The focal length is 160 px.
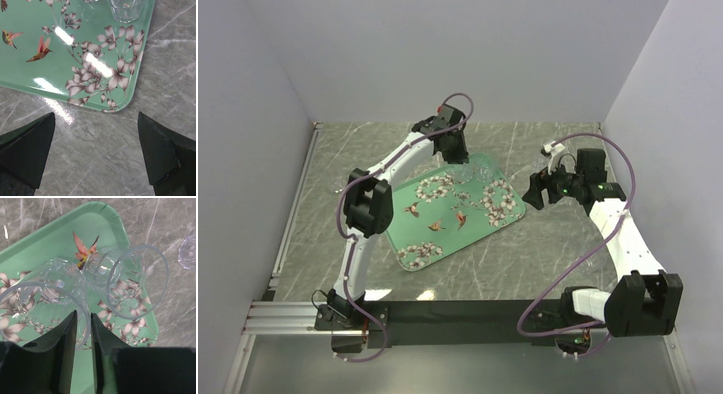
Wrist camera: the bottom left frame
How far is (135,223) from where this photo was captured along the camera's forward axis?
0.255 m

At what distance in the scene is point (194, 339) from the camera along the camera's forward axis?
0.462 metres

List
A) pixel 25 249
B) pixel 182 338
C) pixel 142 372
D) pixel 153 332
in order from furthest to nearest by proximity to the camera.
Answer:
1. pixel 182 338
2. pixel 153 332
3. pixel 25 249
4. pixel 142 372

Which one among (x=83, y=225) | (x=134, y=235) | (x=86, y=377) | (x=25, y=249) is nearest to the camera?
(x=25, y=249)

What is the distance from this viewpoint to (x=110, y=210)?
0.695 feet

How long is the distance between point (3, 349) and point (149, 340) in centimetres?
35.8

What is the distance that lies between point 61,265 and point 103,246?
2.74 inches

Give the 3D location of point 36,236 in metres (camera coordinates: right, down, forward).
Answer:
(-0.075, -0.072, 0.191)

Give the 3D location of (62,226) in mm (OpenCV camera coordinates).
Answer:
(-45, -90, 204)

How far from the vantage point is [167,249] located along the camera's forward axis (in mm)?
303

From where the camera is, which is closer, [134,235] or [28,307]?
[28,307]

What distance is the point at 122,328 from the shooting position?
31.3 cm

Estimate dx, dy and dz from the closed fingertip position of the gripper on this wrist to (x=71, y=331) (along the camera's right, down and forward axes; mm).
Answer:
(-4, 5, -45)

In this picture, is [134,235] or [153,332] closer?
[134,235]

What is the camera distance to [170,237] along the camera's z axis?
0.297m

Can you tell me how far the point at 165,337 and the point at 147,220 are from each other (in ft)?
0.897

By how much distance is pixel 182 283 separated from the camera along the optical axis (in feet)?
1.167

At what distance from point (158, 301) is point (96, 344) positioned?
283mm

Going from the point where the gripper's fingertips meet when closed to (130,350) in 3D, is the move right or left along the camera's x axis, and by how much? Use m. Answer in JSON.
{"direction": "right", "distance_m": 0.020}

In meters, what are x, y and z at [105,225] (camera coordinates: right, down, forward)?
(0.011, -0.100, 0.229)

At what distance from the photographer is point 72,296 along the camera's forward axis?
20.8cm

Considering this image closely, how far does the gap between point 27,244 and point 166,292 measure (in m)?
0.280

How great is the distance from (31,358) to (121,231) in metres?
0.225

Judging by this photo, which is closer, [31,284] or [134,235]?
[31,284]

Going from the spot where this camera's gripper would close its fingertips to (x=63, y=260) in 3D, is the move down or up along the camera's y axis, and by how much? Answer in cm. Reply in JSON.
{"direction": "up", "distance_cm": 6.7}

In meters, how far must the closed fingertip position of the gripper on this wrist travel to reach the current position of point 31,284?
0.093

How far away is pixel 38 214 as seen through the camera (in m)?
0.191
